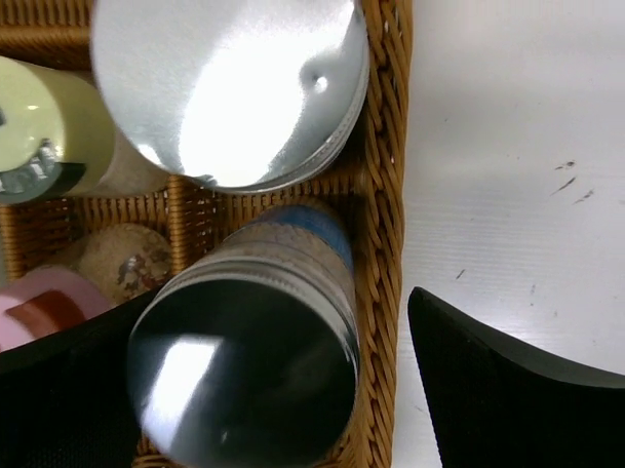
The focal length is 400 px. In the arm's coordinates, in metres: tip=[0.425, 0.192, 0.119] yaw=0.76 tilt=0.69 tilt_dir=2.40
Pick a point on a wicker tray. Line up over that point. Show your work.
Wicker tray: pixel (37, 31)
Spot straight below the gripper: (289, 295)
Gap right in the image ≈ -0.113 m
Gap up in the image ≈ 0.105 m
Image right, in the arm's axes = (cos(yaw), sin(yaw)) = (cos(0.76), sin(0.76)) = (0.725, 0.689)
Image up, in the arm's axes = (-sin(yaw), cos(yaw)) = (-0.689, 0.725)
Move = gap right × image right + gap up × image up = -0.113 × (0.725, 0.689) + 0.105 × (-0.689, 0.725) = (-0.154, -0.002) m
Target = tip + move = (0.425, 0.192) + (-0.154, -0.002) = (0.271, 0.190) m
Length of the move = √((-0.154)² + (-0.002)²) = 0.154 m
Already lined up (within 0.02 m)? 0.154 ≥ 0.02, so no
